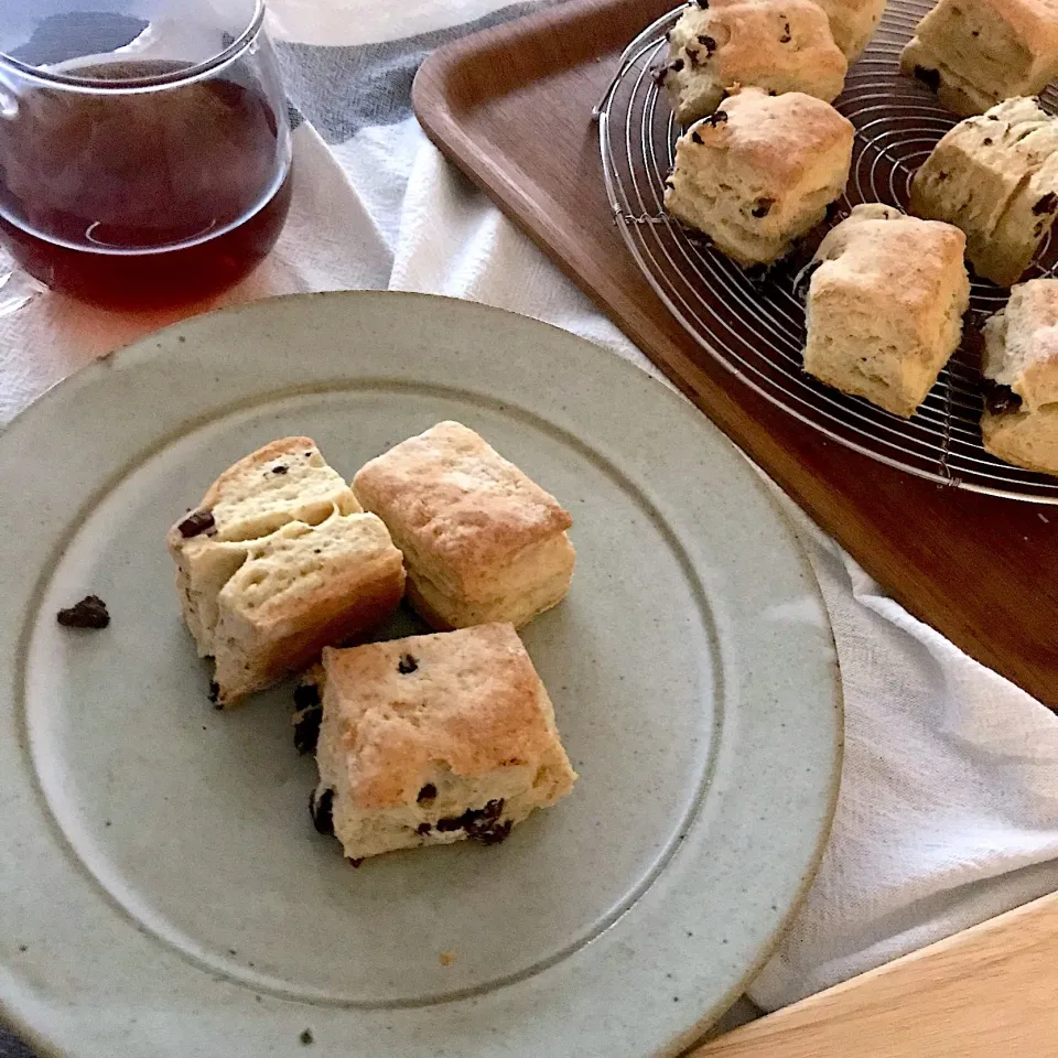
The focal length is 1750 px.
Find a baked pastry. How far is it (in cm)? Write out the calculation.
Position in the image: (279, 568)
Endpoints: (217, 704), (325, 464)
Apparent span = sqrt((325 - 217)^2 + (704 - 464)^2) = 263 px
Real span ≈ 6.3 cm
Depth = focal length * real span / apparent span = 1750 * 6.3 / 263 = 41.9 cm
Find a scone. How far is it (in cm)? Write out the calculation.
Position in the image: (435, 741)
Endpoints: (321, 776), (552, 708)
Apparent span = sqrt((552 - 321)^2 + (776 - 708)^2) = 241 px
Real span ≈ 5.5 cm
Depth = focal length * real span / apparent span = 1750 * 5.5 / 241 = 39.9 cm
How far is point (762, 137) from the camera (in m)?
0.544
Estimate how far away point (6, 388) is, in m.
0.498
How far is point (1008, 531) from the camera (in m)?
0.507
